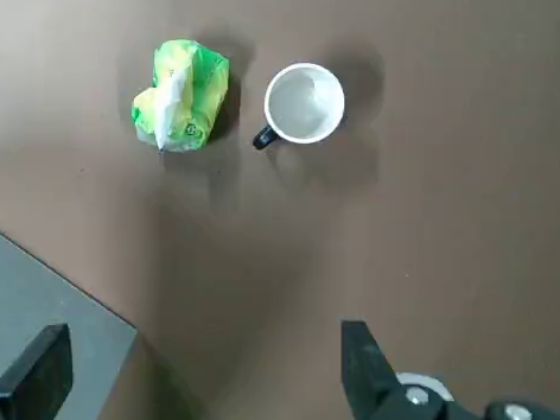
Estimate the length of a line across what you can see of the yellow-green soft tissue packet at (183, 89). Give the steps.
True span ~ 13.7 cm
Endpoints: (158, 147), (202, 47)
Apparent span = sqrt((202 - 158)**2 + (147 - 47)**2) = 109 px
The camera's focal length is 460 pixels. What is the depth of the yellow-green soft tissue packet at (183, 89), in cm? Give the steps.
Depth = focal length * true span / apparent span = 460 * 13.7 / 109 = 57.8 cm
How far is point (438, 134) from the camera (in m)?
0.636
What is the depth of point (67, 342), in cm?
14.2
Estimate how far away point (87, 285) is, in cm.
65.2
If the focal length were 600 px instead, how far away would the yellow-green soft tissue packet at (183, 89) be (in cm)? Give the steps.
Depth = focal length * true span / apparent span = 600 * 13.7 / 109 = 75.4 cm
